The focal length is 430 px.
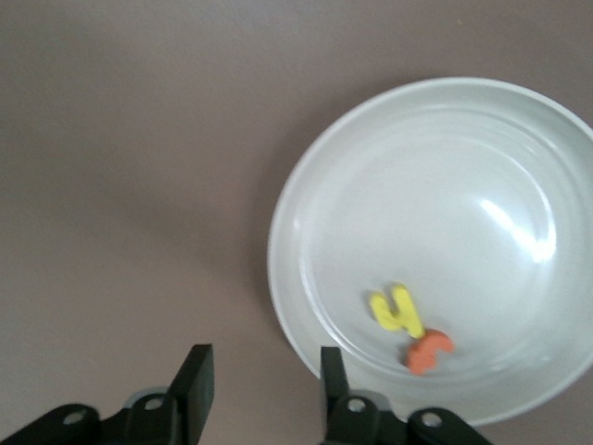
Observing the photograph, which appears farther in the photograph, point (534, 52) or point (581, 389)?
point (581, 389)

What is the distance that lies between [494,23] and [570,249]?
0.442ft

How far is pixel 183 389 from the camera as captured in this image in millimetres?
125

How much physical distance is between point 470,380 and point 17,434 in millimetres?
242

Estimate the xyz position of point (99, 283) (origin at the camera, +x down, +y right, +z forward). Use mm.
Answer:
(40, -129, 278)

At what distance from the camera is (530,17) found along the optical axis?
0.751 feet

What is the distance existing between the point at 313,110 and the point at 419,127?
61 millimetres

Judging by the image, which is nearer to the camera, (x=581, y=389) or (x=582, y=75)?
(x=582, y=75)

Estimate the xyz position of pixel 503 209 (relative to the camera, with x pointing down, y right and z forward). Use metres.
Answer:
(-0.007, 0.120, 0.245)

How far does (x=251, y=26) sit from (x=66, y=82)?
117mm

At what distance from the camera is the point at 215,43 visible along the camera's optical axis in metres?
0.243

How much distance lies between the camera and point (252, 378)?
284 mm

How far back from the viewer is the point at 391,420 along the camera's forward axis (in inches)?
4.68

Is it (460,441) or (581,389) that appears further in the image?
(581,389)

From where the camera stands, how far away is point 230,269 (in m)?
0.270

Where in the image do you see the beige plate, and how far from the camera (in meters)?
[459,204], 0.246 meters

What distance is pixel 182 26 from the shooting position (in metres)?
0.243

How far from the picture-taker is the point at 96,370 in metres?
0.291
